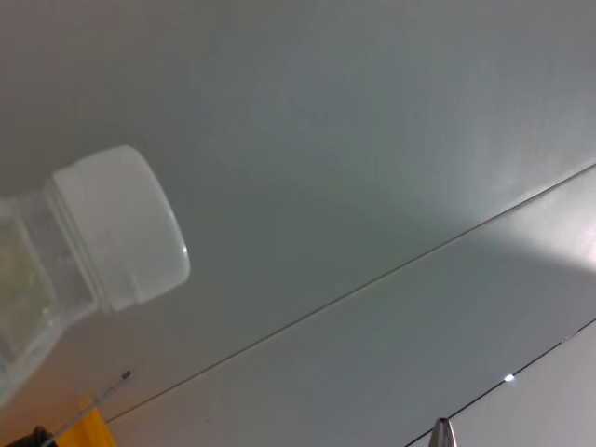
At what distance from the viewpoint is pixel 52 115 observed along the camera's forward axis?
381mm

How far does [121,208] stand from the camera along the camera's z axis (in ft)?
0.363

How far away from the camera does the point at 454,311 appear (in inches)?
30.71

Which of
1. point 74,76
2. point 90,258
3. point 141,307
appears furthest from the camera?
point 141,307

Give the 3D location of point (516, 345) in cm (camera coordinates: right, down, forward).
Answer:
(36.7, 19.6, 93.6)

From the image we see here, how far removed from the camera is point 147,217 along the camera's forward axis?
0.111 meters

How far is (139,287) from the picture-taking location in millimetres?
113

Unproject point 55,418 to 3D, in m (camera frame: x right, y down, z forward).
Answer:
(-0.211, 0.173, 0.512)

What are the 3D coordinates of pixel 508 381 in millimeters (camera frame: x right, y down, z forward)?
(373, 268, 984)

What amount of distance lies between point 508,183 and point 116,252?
2.170ft

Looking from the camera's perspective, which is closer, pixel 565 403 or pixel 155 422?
pixel 155 422

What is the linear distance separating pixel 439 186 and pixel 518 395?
0.518 metres

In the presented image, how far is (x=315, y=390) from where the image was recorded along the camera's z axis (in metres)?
0.703

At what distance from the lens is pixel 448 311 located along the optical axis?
2.530 ft

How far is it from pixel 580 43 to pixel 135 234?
659 millimetres

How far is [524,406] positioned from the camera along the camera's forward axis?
947mm

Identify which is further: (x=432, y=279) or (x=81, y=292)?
(x=432, y=279)

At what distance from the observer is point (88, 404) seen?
0.514 metres

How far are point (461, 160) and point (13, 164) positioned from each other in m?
0.446

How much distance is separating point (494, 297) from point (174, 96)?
583 mm

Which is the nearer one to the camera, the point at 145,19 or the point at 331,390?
the point at 145,19

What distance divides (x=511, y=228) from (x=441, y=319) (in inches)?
6.00

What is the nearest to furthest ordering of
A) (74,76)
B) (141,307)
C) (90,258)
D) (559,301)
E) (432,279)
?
(90,258) → (74,76) → (141,307) → (432,279) → (559,301)
